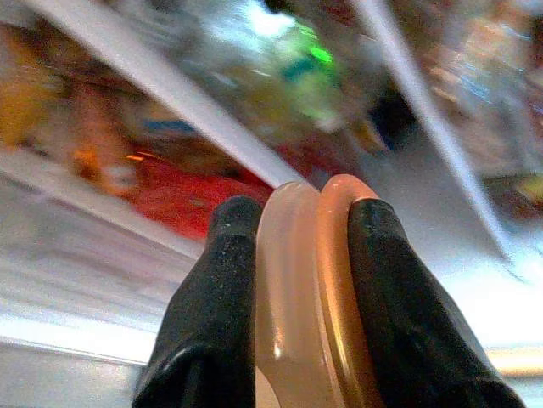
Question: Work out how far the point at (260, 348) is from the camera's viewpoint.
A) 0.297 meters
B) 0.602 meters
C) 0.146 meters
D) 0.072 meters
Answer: D

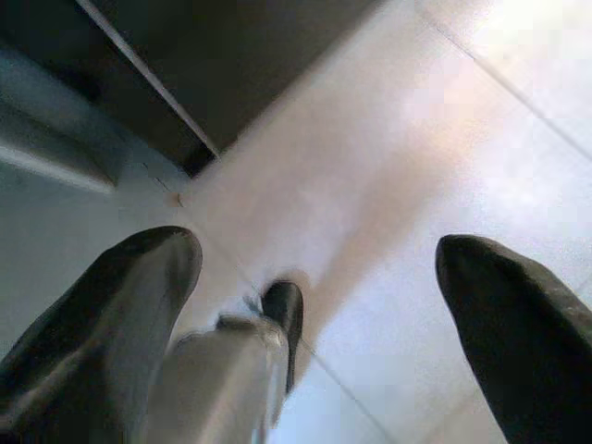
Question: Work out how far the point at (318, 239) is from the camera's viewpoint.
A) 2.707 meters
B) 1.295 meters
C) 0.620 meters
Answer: C

